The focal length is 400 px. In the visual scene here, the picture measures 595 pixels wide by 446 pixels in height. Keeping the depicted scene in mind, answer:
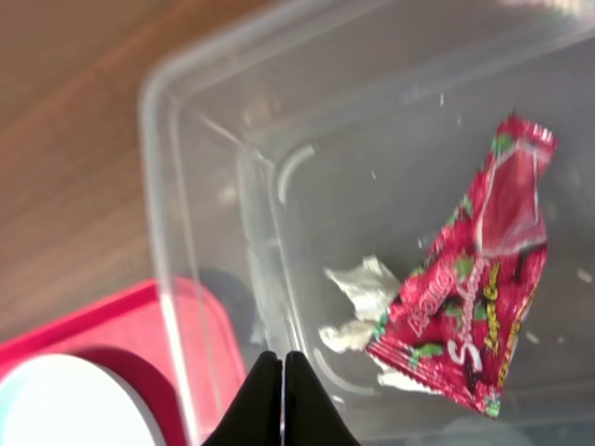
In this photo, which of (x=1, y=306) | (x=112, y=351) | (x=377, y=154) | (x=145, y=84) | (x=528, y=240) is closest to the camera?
(x=528, y=240)

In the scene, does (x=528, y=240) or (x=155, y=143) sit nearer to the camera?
(x=528, y=240)

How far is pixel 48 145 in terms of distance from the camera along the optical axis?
32.7 centimetres

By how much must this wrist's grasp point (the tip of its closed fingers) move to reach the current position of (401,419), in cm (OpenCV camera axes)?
(5.7, 6.5, 11.1)

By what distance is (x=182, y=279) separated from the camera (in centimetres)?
25.6

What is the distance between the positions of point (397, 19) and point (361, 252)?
0.13 m

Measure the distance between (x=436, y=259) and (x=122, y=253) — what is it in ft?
0.71

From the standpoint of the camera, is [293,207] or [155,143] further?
[155,143]

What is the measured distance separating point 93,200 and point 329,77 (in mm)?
198

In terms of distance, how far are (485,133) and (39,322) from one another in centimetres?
33.8

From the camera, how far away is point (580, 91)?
0.20 meters

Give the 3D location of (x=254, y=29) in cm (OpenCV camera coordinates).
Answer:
(-2.8, -12.6, 26.0)

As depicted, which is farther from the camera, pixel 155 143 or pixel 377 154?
pixel 155 143

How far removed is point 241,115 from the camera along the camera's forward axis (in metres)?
0.26

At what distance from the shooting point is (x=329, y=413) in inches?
2.52

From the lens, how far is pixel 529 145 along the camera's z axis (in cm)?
18.5

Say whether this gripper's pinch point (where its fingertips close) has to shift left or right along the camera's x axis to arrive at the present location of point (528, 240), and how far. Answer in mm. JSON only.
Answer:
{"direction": "right", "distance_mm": 102}

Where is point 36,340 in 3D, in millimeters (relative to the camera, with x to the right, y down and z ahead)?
(-194, 87, 289)

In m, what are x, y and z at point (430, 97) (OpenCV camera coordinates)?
(0.073, -0.069, 0.222)

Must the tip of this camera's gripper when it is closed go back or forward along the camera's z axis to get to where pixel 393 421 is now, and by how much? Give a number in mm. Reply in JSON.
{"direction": "forward", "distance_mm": 112}

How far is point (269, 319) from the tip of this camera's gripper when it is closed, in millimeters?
142

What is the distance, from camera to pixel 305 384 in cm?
7.4

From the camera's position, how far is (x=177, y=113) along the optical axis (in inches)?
11.08

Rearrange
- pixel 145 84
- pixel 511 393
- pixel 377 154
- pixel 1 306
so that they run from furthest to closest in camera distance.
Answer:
pixel 1 306 → pixel 145 84 → pixel 377 154 → pixel 511 393

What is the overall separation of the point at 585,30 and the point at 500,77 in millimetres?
40

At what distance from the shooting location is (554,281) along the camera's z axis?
0.20 metres

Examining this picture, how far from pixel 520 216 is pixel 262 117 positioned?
157 millimetres
